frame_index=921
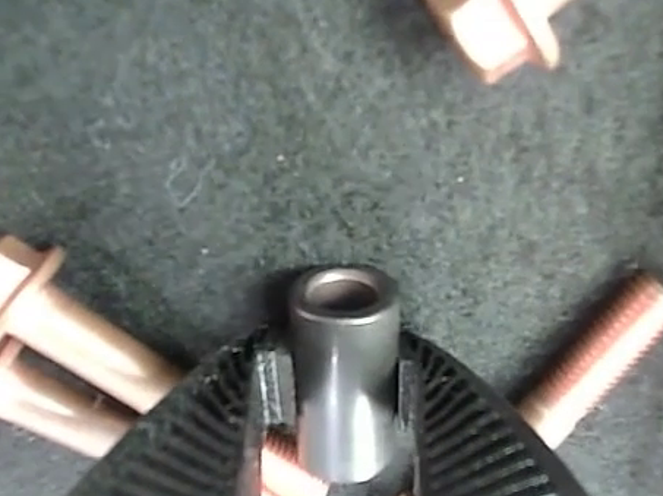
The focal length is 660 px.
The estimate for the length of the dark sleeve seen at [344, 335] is 4.0 cm.
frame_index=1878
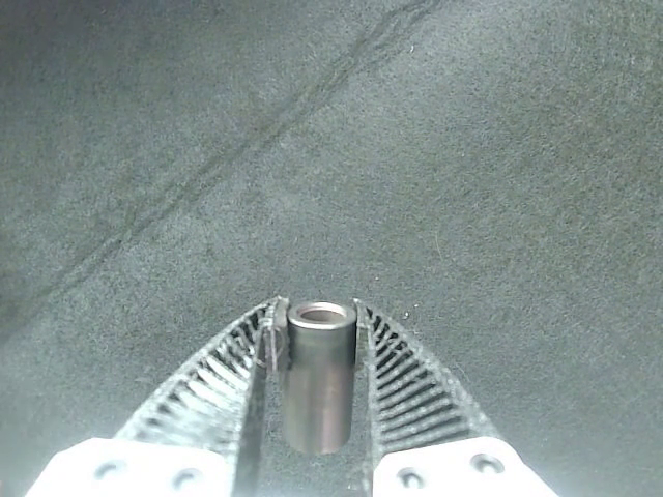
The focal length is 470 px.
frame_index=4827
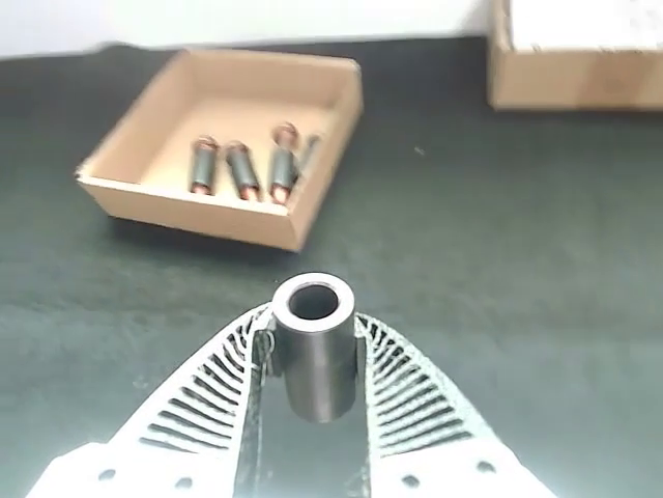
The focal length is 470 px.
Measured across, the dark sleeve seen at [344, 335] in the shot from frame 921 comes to 1.8 cm.
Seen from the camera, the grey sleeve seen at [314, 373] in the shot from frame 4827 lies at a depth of 11.9 cm.
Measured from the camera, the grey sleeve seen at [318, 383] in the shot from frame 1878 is 12.2 cm away.
